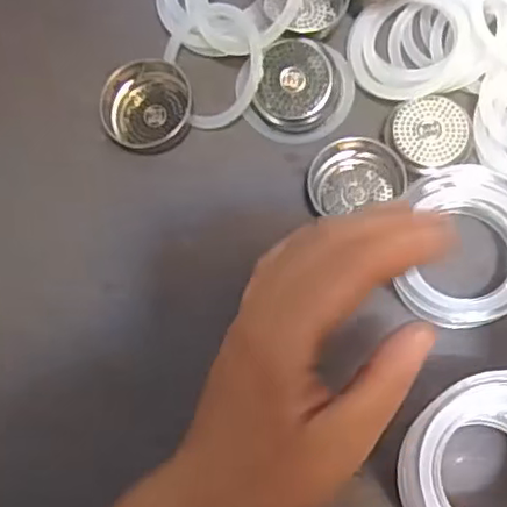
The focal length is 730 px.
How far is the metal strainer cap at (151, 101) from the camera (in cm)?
35.5
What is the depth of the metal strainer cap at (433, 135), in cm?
34.9
